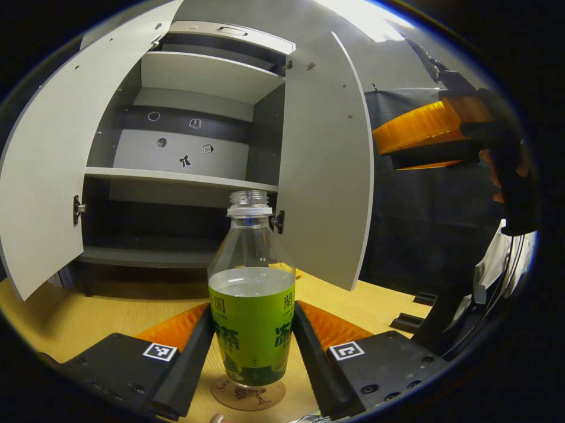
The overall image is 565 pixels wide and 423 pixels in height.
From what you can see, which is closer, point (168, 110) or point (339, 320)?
point (339, 320)

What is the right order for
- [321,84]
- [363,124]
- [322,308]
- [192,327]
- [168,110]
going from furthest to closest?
[168,110] > [322,308] > [321,84] > [363,124] > [192,327]

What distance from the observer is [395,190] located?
93.0 centimetres

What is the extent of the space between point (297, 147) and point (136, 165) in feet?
1.725

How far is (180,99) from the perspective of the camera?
53.0cm

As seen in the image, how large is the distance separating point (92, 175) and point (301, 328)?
46.6 cm

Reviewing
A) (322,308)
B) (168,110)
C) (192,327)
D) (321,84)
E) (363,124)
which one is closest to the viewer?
(192,327)

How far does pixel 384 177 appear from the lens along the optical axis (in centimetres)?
97.3

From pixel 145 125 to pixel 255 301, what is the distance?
721 mm

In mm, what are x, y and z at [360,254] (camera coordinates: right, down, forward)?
(132, 79, 291)

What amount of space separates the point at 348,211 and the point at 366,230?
0.048m

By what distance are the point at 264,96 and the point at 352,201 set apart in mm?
615

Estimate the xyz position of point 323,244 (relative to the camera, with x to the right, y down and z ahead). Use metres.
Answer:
(0.081, 0.072, 0.355)

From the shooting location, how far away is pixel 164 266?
0.322 meters

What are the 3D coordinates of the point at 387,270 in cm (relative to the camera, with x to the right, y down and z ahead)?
(61.2, 37.0, 92.3)

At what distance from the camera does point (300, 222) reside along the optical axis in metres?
0.409

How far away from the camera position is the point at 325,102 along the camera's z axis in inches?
13.78

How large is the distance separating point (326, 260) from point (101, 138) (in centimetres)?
60.9

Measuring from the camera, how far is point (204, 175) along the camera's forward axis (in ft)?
2.053

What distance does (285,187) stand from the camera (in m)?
0.458

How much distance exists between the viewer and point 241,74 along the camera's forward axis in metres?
0.474

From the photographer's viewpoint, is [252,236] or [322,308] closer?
[252,236]

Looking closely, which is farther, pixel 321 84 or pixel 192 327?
pixel 321 84
